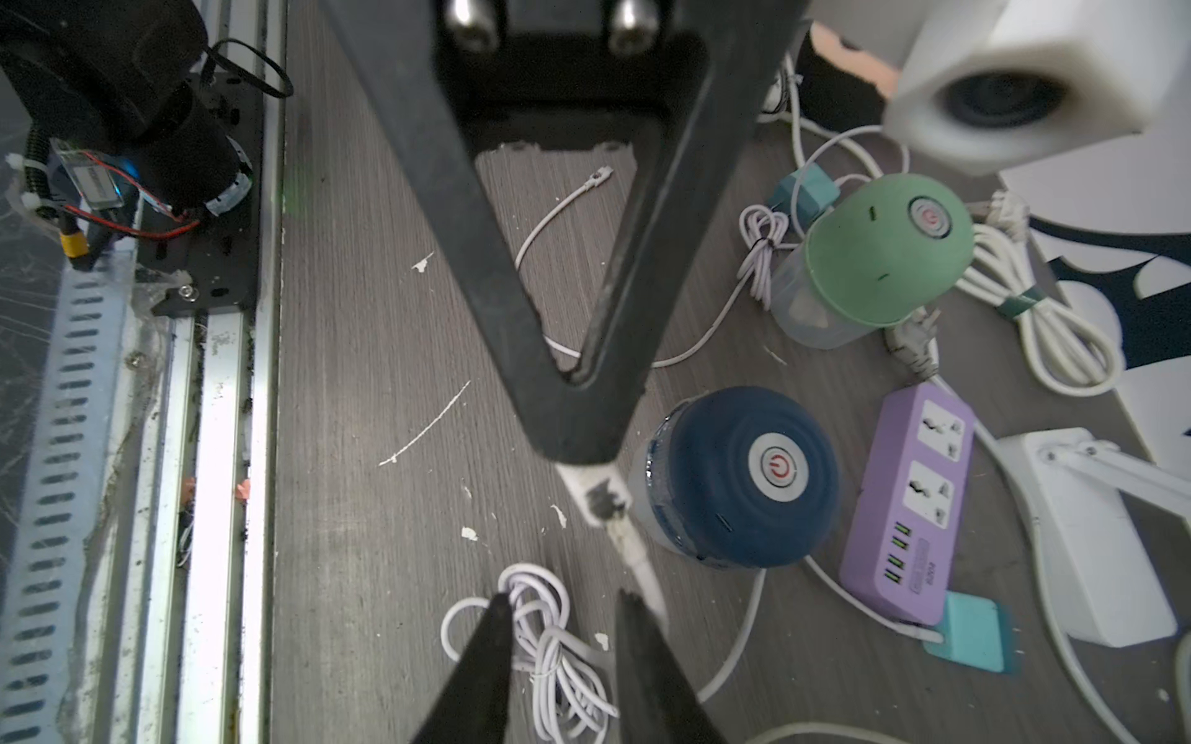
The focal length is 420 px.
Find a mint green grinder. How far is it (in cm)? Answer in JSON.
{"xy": [883, 254], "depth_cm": 25.4}
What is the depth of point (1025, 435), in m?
0.324
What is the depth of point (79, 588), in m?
0.238
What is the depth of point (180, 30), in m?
0.225
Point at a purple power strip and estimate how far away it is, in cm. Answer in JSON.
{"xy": [895, 569], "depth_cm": 26.9}
